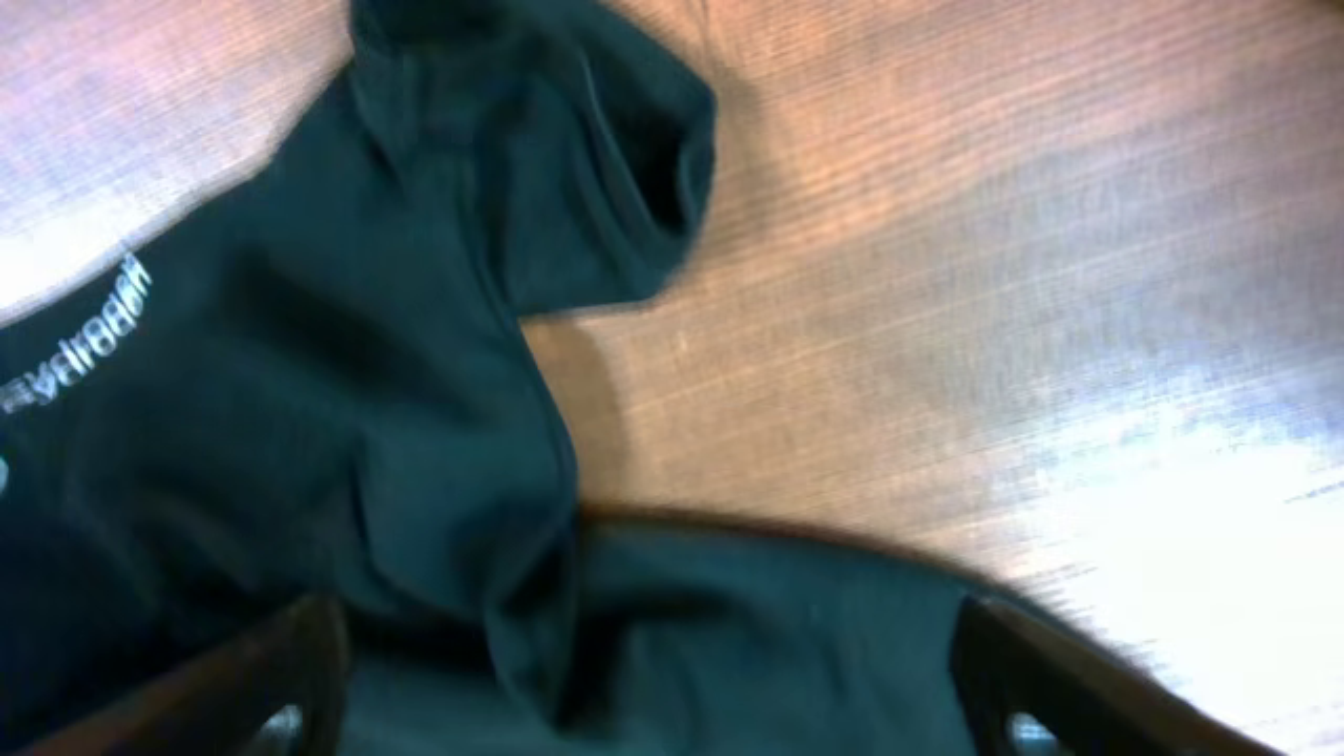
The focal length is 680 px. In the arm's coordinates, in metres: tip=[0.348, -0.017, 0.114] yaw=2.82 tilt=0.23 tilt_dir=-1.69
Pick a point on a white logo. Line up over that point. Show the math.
White logo: pixel (34, 389)
Spot straight below the gripper: (686, 406)
Gap right in the picture ≈ -0.218 m
Gap up in the picture ≈ 0.002 m
Picture right, in the arm's axes = (cos(yaw), sin(yaw)) = (cos(2.82), sin(2.82)) = (-0.949, 0.316)
Picture up, in the arm's axes = (-sin(yaw), cos(yaw)) = (-0.316, -0.949)
Move = gap right * picture right + gap up * picture up = -0.218 * (-0.949, 0.316) + 0.002 * (-0.316, -0.949) = (0.206, -0.071) m
Target = tip + move = (0.348, -0.017) + (0.206, -0.071) = (0.554, -0.088) m
Length of the move = sqrt(0.206^2 + (-0.071)^2) = 0.218 m
Lined up already (within 0.02 m)? 0.218 >= 0.02, so no
